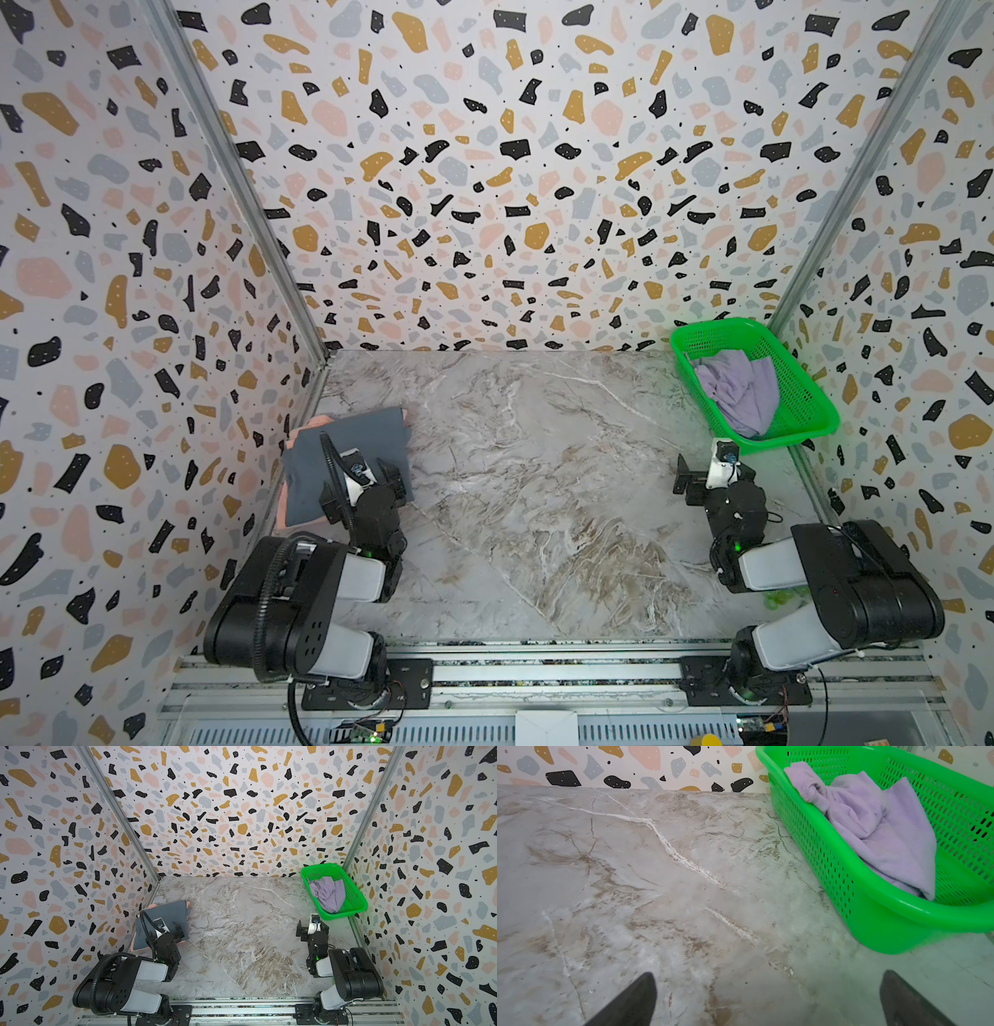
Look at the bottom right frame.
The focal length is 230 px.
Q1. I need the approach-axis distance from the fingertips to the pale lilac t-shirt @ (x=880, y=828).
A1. Around 22.4 centimeters forward.

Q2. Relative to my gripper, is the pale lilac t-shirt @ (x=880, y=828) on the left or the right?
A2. It's right for the pale lilac t-shirt @ (x=880, y=828).

